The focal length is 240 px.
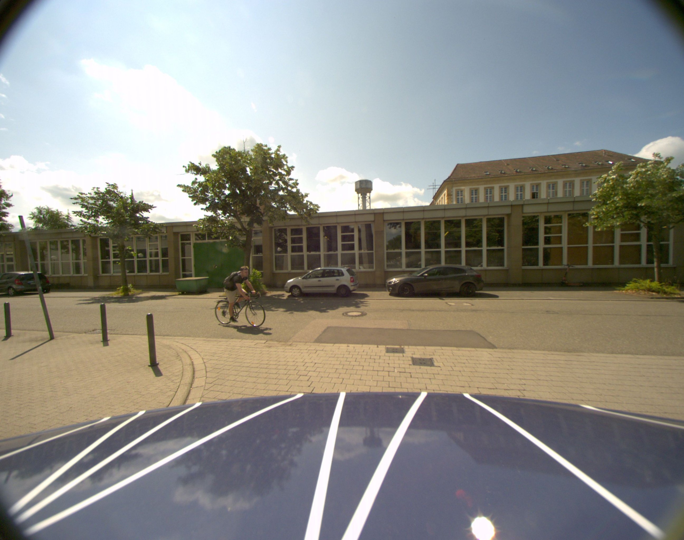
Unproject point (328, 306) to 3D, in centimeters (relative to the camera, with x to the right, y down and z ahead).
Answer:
(-62, 143, 1019)

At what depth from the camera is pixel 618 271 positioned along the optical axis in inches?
512

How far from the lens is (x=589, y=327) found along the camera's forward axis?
21.6 ft

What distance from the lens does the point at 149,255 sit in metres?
18.9

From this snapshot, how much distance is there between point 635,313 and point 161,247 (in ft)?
87.2

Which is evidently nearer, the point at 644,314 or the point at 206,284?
the point at 644,314

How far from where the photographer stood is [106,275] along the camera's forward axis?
19601mm

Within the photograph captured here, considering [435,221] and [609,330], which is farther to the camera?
[435,221]

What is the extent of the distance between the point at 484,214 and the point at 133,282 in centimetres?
2549

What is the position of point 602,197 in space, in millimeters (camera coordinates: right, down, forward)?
(10602, -3096, 9834)

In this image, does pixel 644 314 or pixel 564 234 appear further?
pixel 564 234

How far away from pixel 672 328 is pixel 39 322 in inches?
611

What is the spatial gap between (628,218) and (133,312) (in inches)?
806

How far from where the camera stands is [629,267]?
42.8 feet

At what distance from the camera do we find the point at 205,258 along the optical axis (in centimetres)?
1784

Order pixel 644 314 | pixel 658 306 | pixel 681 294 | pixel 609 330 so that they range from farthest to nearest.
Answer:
pixel 681 294
pixel 658 306
pixel 644 314
pixel 609 330

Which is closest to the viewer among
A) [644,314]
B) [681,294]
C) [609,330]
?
[609,330]

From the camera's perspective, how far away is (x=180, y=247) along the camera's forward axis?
1827 cm

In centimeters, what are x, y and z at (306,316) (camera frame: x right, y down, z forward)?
(-126, 148, 824)

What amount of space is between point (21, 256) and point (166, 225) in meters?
13.8

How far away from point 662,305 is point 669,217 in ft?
10.9

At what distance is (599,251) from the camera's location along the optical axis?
13.1 metres

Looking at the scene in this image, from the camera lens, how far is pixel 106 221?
622 inches
